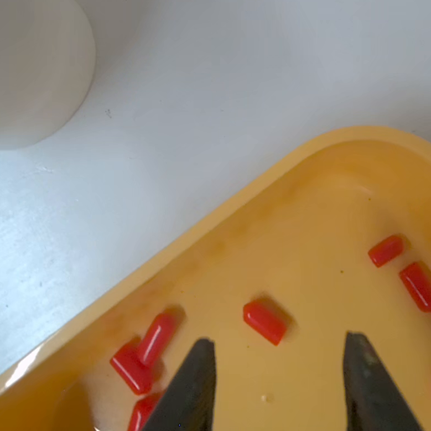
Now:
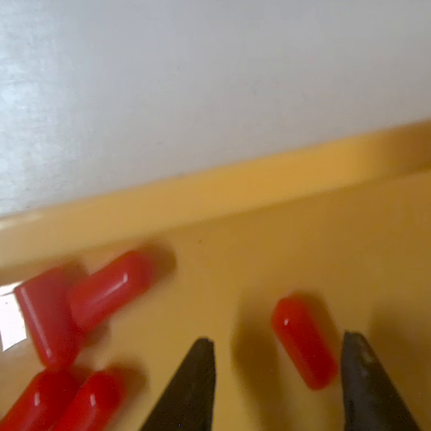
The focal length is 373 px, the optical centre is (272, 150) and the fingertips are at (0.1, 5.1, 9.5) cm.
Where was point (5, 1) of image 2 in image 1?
[61, 222]
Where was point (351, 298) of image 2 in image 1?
[283, 287]
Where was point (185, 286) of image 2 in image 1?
[193, 321]
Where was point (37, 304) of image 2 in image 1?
[122, 362]
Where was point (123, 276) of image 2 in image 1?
[158, 328]
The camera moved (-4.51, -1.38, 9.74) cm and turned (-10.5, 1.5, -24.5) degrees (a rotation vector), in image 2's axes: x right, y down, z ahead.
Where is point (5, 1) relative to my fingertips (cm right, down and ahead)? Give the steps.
In image 1: (61, 222)
Lens distortion: small, but non-square pixels can throw off triangulation
Depth ≈ 10.5 cm
Right of the camera ≈ -7.6 cm
Down from the camera ≈ -3.9 cm
Offset = (right, down, depth) − fingertips = (-7.6, -3.9, 10.5) − (0.1, 5.1, 9.5) = (-7.7, -9.0, 1.0) cm
Between the fingers? no
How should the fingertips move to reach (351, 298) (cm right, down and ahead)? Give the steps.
In image 1: (283, 287)
Lens distortion: small
Corrected for the turn = (283, 287) rotated by (10.5, -1.5, 24.5) degrees = (232, 206)
Disparity in x = 232 − 351 = -119 px
Pixels from centre = 232 − 272 = -40 px
Depth = (focal length × move right − pixels from centre × move ahead) / disparity = (373 × (-4.51) − (-40) × 9.74) / (-119) = (-1682.23 − (-389.6)) / (-119) = -1292.63 / (-119) = 10.9 cm
Right of the camera ≈ 2.3 cm
Down from the camera ≈ 4.0 cm
Offset = (right, down, depth) − fingertips = (2.3, 4.0, 10.9) − (0.1, 5.1, 9.5) = (2.2, -1.1, 1.4) cm
Between the fingers? no
